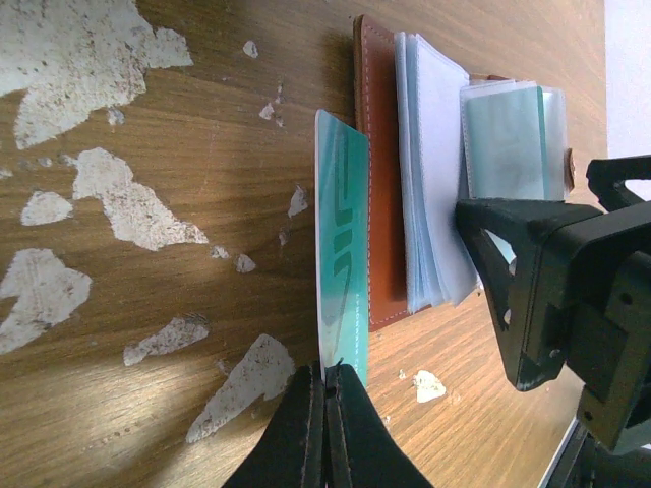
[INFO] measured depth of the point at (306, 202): 118 mm
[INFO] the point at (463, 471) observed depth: 198 mm
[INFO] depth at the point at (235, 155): 100 mm
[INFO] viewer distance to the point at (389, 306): 144 mm
